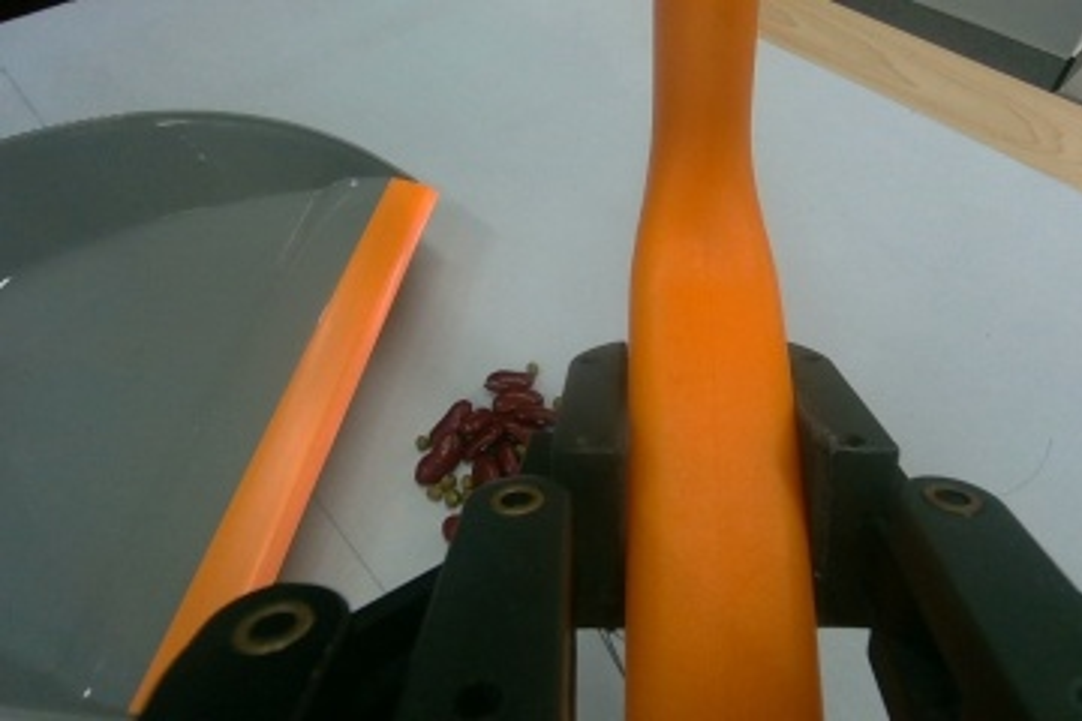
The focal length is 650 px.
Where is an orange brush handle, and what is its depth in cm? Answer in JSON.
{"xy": [722, 653], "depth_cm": 7.1}
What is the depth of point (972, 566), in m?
0.061
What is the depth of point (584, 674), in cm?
16.4
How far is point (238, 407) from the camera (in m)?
0.209
